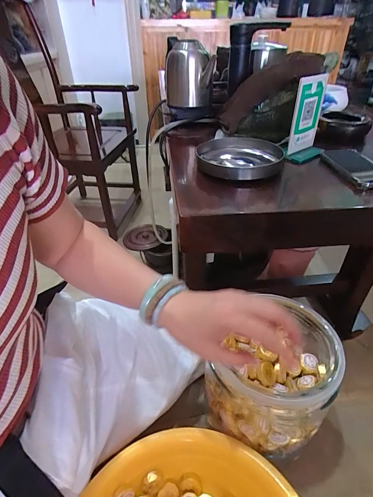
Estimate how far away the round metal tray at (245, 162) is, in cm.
61.3
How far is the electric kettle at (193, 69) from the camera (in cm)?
79.7
